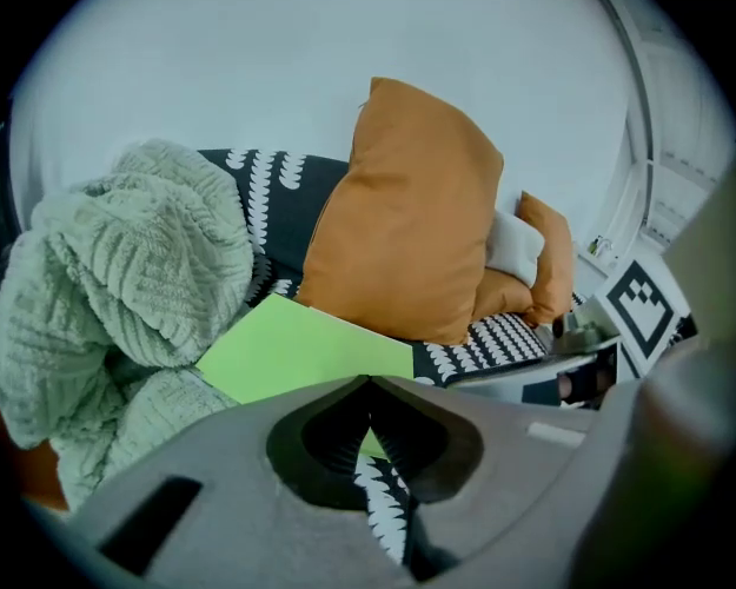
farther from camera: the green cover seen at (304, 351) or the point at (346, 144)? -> Looks like the point at (346, 144).
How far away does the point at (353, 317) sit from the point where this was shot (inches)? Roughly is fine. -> About 11 inches from the camera.
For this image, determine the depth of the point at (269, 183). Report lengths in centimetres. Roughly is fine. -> About 31 centimetres.
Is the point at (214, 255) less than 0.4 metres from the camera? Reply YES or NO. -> YES
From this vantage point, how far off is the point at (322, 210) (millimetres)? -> Approximately 350 millimetres.
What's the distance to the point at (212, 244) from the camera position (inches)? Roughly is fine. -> 9 inches or so.
